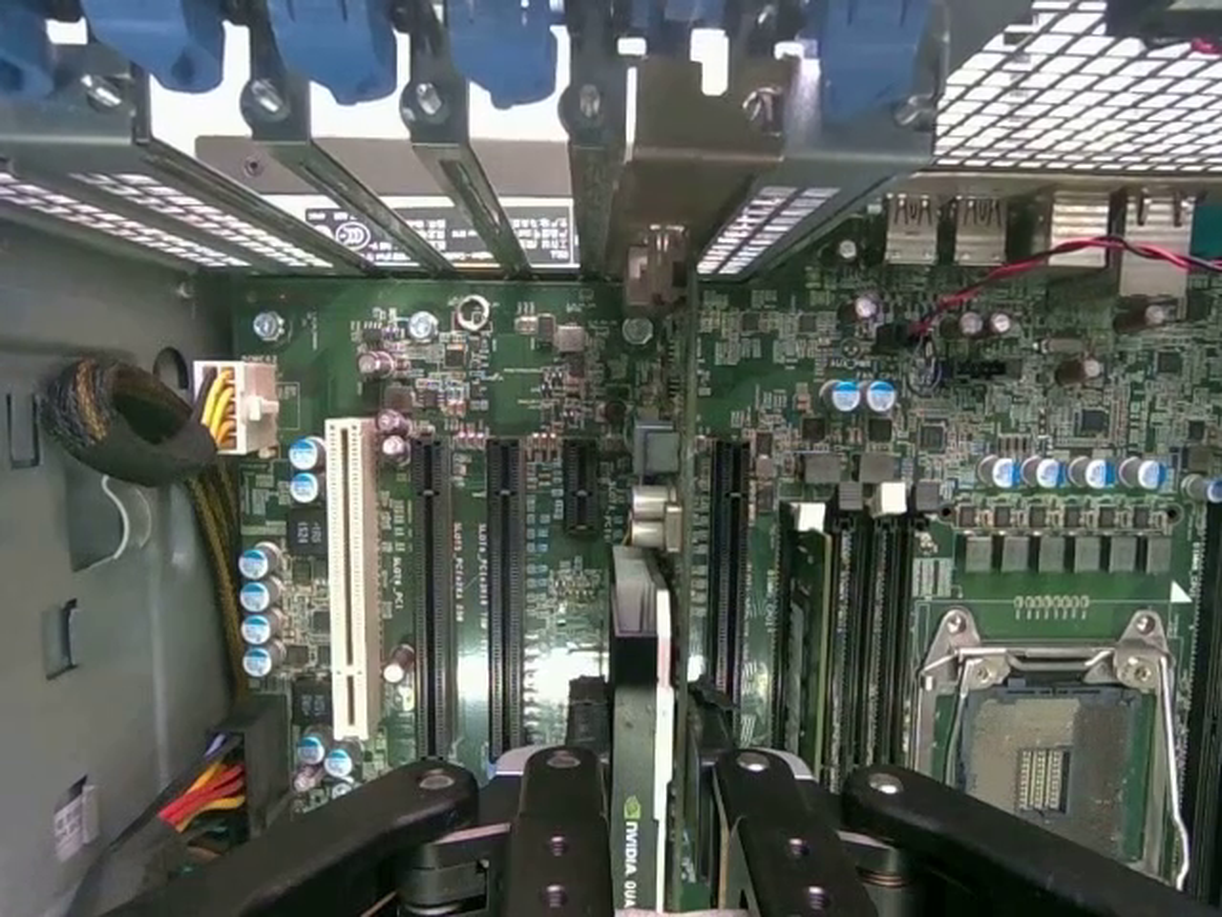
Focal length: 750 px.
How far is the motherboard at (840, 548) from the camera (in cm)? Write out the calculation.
Actual span ≈ 27.4 cm
Endpoints: (241, 500), (1201, 578)
Apparent span = sqrt((1201 - 241)^2 + (578 - 500)^2) = 963 px
Depth = focal length * actual span / apparent span = 750 * 27.4 / 963 = 21.3 cm
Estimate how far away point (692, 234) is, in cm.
14.1
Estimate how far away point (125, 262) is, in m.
0.168
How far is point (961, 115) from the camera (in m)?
0.133
